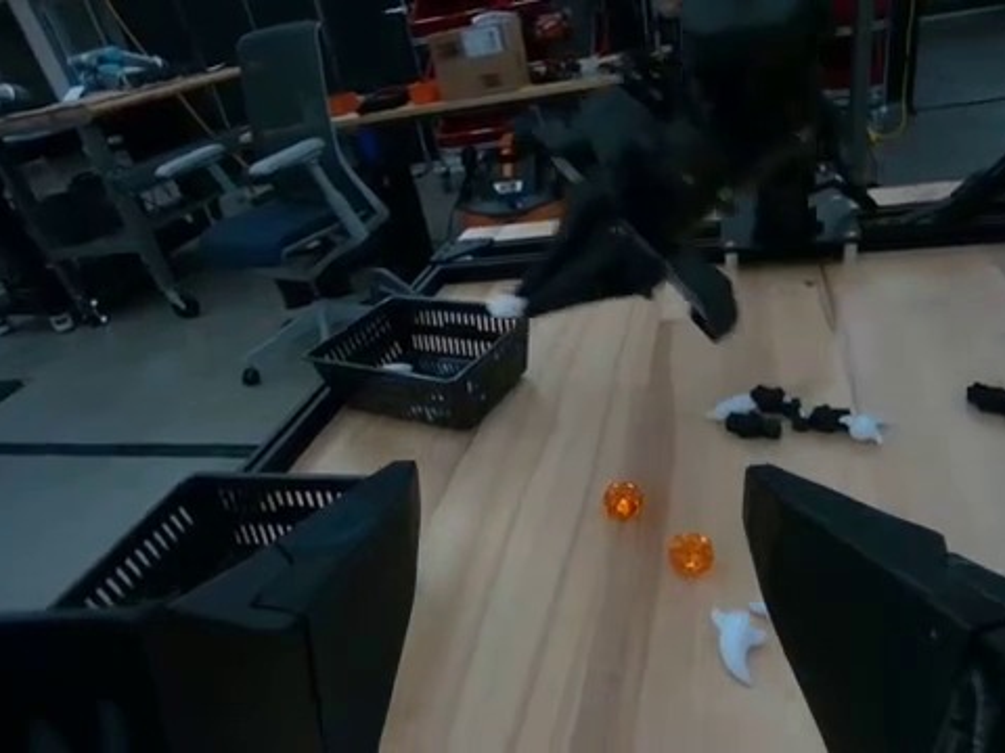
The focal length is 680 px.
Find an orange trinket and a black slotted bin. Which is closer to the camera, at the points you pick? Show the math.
Orange trinket: at (689, 544), depth ~ 35.0 cm
Black slotted bin: at (472, 379), depth ~ 47.2 cm
Comparison: 35.0 < 47.2
Answer: orange trinket
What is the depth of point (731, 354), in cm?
51.9
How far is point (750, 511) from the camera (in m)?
0.108
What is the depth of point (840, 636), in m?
0.083
